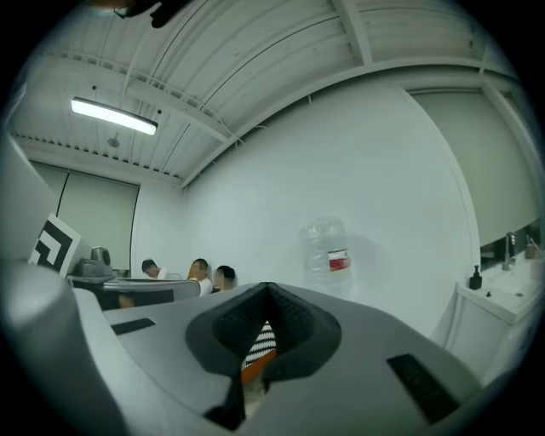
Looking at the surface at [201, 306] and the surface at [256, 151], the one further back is the surface at [256, 151].
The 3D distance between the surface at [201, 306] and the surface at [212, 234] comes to 1.89 m.
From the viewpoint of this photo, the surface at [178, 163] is 2.15 m away.
